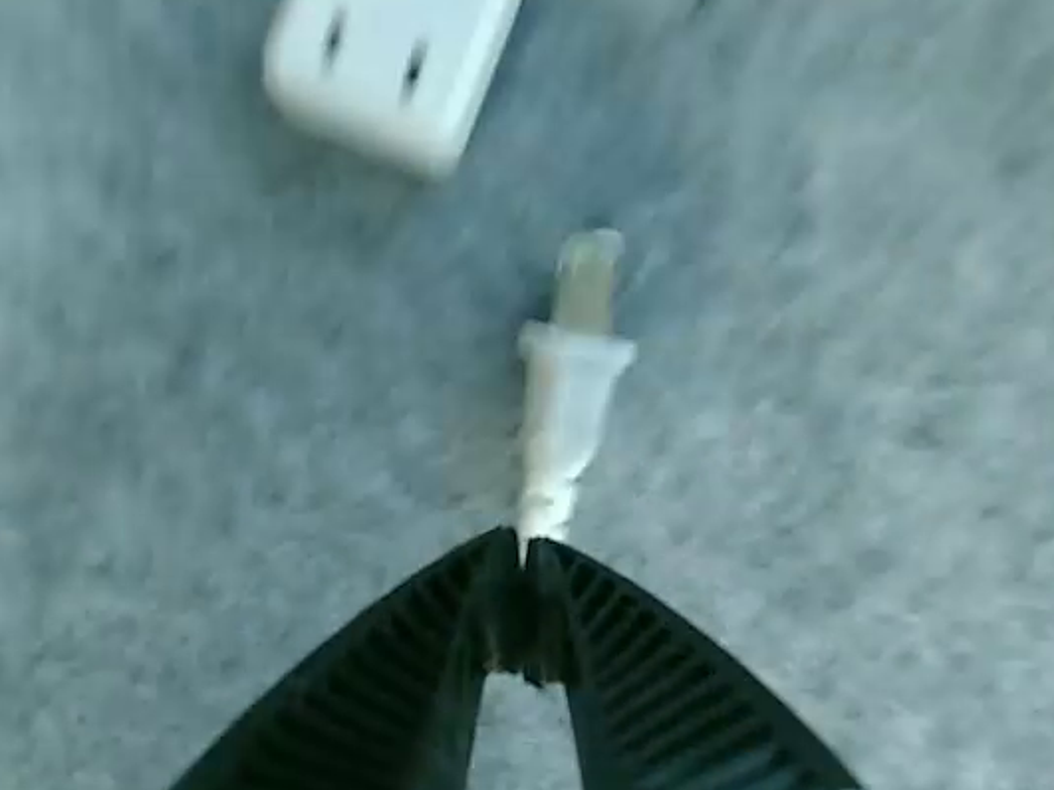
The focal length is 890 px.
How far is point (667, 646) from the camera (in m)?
0.10
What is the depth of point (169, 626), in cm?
15.4
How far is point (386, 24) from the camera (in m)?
0.14
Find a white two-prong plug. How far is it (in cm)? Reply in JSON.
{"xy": [570, 378], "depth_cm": 14.3}
